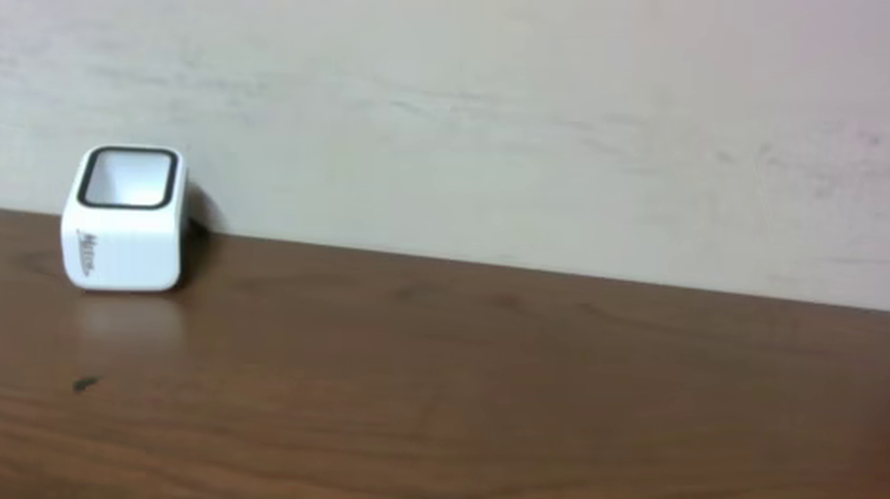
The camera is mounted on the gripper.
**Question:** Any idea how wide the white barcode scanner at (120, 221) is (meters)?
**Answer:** The white barcode scanner at (120, 221) is roughly 0.088 meters across.

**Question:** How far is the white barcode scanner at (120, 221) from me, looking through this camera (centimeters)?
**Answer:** The estimated depth of the white barcode scanner at (120, 221) from the camera is 46.7 centimeters.

